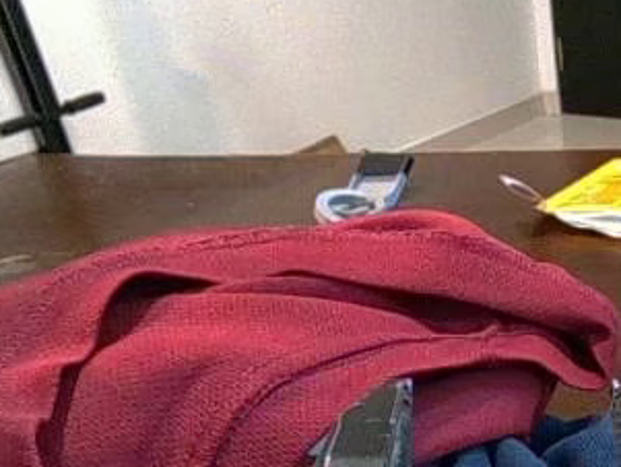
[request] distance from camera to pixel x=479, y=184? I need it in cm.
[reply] 66.5
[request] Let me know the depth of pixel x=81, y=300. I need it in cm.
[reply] 23.6
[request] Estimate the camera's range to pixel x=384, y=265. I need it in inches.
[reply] 10.2
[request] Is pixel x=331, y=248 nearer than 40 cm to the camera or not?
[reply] Yes.
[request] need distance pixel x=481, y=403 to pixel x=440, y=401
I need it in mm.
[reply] 14
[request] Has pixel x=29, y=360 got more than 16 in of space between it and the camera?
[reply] No.
